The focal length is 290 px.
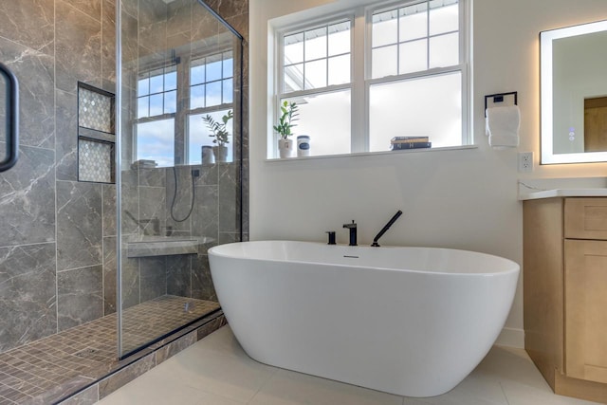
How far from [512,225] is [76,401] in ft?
7.86

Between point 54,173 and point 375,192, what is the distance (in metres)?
2.21

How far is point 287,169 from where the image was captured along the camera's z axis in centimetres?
235

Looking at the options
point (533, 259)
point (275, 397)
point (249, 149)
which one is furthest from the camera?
point (249, 149)

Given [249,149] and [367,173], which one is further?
[249,149]

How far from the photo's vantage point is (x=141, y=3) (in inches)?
78.3

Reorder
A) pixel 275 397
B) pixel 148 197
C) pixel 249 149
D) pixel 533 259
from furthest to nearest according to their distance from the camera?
pixel 249 149 → pixel 148 197 → pixel 533 259 → pixel 275 397

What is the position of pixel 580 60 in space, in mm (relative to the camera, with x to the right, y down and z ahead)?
(1635, -838, 1685)

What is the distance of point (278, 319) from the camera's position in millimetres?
1417

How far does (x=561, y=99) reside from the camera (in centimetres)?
170

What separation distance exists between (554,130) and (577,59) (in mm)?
436

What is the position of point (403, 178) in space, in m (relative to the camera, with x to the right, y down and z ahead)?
(0.70, -0.17, 1.99)

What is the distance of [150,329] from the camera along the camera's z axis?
174 cm

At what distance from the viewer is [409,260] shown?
1.82m

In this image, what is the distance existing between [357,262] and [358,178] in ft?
2.00

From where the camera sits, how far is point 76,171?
2.06m

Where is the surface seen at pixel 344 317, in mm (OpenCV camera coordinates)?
(184, 512, 1274)

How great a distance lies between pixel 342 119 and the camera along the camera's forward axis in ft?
7.73

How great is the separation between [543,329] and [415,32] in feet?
6.89

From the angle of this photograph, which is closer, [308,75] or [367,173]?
[367,173]

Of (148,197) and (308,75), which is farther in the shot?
(308,75)

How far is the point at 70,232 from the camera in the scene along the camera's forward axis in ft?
6.63

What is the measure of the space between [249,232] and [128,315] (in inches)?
41.4
